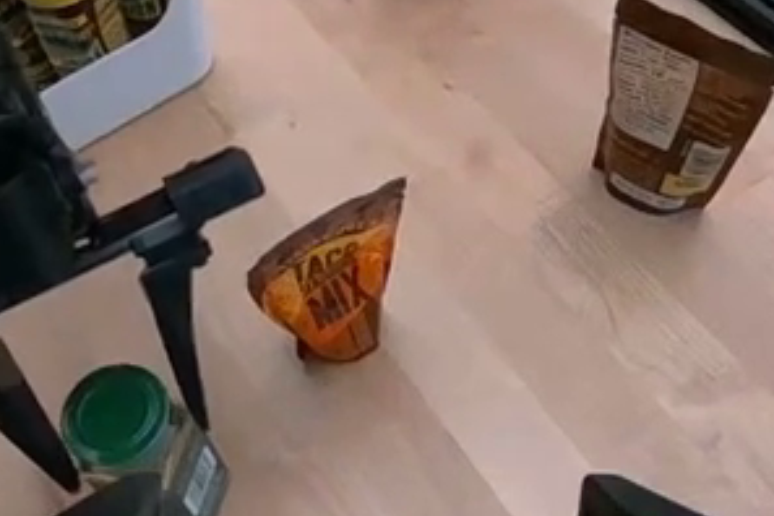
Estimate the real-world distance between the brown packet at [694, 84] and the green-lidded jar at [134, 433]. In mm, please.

Estimated: 299 mm.

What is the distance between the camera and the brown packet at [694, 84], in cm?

Maybe 39.0 cm.

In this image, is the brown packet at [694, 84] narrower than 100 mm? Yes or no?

Yes.

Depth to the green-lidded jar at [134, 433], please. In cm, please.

Approximately 33.5 cm.

